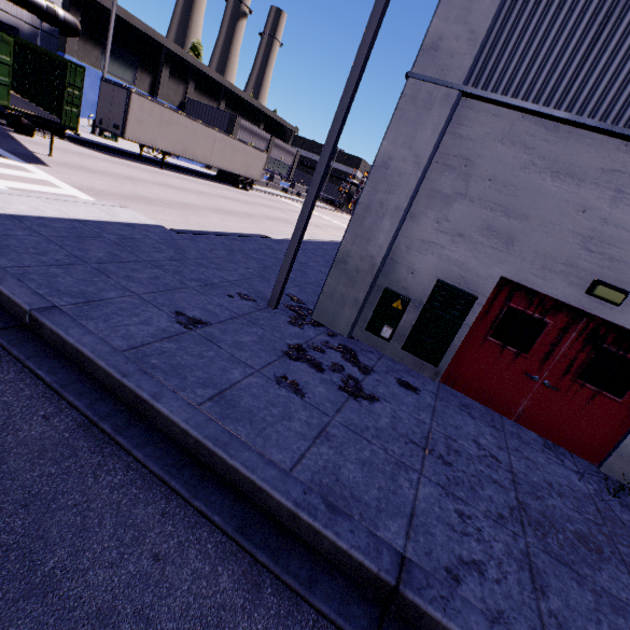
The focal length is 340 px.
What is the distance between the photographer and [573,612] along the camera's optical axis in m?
3.26

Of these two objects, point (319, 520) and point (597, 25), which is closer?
point (319, 520)

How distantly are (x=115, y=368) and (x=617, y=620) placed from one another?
5679 millimetres

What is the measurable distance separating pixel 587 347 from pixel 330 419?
4.82 meters

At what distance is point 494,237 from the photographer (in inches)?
244

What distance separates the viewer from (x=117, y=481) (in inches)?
118

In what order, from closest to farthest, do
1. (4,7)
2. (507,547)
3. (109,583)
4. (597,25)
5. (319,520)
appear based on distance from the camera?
1. (109,583)
2. (319,520)
3. (507,547)
4. (597,25)
5. (4,7)

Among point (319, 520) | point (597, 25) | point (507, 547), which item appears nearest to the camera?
point (319, 520)

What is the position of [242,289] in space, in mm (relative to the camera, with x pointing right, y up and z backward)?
(-1635, 585, -7758)

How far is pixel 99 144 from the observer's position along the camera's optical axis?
865 inches

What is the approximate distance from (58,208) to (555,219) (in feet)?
34.0

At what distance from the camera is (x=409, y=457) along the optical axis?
446 cm

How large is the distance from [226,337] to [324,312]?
2649mm

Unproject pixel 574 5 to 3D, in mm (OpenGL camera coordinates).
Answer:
(3900, 4650, -5261)

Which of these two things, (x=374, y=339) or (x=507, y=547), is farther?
(x=374, y=339)

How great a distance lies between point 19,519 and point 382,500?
123 inches

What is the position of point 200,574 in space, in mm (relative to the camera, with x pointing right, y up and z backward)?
(-870, -1974, -2603)

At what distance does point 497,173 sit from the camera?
602 centimetres

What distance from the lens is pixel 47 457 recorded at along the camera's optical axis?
2.96m

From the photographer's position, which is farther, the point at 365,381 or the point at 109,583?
the point at 365,381

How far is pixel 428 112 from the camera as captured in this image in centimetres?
608

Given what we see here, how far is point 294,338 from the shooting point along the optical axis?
640cm

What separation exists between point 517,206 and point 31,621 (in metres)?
7.50
